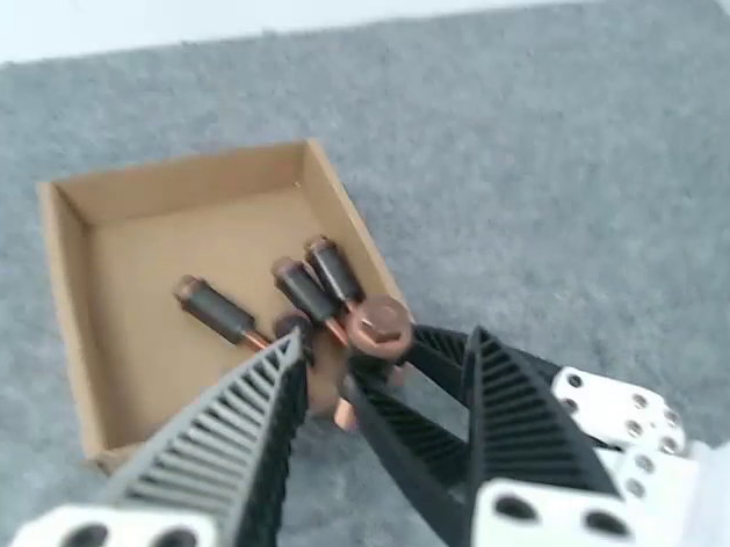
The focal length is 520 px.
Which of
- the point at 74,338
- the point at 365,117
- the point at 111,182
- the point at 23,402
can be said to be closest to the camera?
the point at 74,338

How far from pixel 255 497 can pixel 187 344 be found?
20.2 centimetres

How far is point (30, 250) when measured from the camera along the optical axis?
0.288m

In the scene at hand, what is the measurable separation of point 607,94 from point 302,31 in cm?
26.2

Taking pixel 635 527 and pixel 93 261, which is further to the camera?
pixel 93 261

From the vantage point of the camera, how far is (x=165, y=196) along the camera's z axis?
297 mm

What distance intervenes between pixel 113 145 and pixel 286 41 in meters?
0.167

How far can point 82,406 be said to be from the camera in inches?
8.16

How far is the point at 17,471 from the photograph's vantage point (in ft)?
0.752

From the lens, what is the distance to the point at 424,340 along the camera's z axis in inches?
6.86

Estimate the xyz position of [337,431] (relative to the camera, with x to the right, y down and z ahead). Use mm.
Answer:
(-14, 79, 260)

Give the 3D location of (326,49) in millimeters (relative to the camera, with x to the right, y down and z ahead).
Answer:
(-31, -182, 425)

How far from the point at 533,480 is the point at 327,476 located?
18.3cm

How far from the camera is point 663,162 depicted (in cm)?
40.9

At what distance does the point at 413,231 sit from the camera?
0.337m

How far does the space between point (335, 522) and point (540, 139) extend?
0.310 meters

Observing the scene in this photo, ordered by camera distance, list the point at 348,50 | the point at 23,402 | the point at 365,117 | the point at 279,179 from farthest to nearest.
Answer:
1. the point at 348,50
2. the point at 365,117
3. the point at 279,179
4. the point at 23,402

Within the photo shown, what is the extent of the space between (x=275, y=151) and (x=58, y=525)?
0.261 metres

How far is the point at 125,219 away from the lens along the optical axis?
299mm

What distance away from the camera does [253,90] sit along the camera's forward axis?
15.15 inches

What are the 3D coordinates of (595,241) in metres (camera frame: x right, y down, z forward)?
(0.156, -0.021, 0.354)

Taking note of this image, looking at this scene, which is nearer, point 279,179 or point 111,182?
point 111,182

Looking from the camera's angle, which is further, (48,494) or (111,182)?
(111,182)
